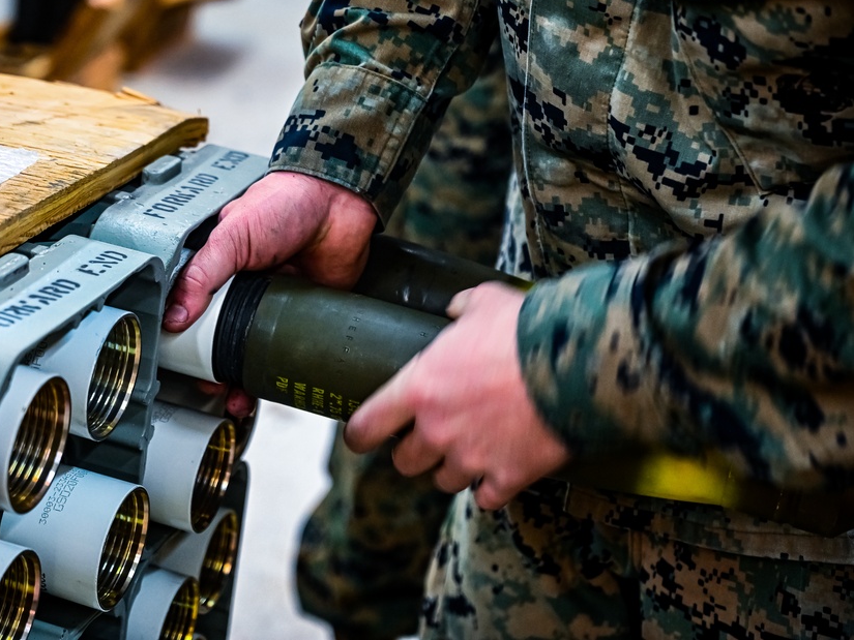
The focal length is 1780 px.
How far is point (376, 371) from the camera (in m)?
1.03
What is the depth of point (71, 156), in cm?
108.4
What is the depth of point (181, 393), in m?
1.12
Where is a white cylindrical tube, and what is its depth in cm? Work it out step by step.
Location: (85, 536)
Edges: (55, 479), (119, 599)
Size in pixels = sqrt((119 - 55)**2 + (599 - 479)**2) = 136 px
Actual size ~ 7.8 cm
Depth = focal length * actual size / size in pixels = 1780 * 7.8 / 136 = 102.1 cm
